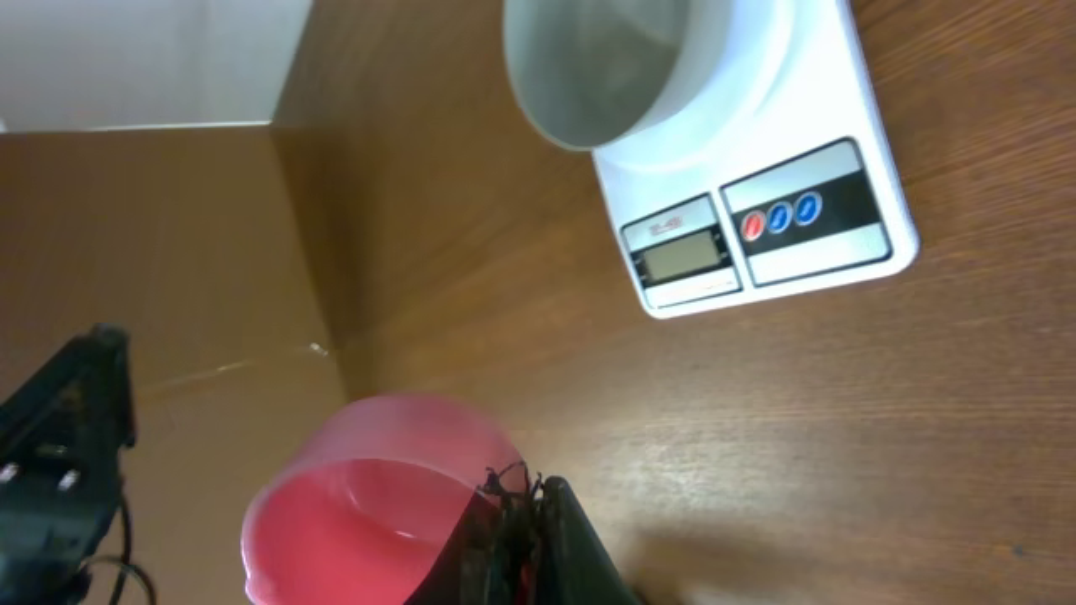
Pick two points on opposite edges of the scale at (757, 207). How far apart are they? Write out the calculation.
Physical size ~ 15.3 cm
Edge pixels: (604, 192), (879, 113)
Size in the image = sqrt((879 - 604)**2 + (192 - 113)**2) = 286 px
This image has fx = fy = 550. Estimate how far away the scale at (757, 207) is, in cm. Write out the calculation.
Depth = focal length * physical size / size in the image = 550 * 15.3 / 286 = 29.4 cm
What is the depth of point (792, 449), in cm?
30.5
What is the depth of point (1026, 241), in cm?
20.8
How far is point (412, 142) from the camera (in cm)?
57.7
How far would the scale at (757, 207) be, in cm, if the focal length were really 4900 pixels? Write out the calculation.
Depth = focal length * physical size / size in the image = 4900 * 15.3 / 286 = 262.1 cm
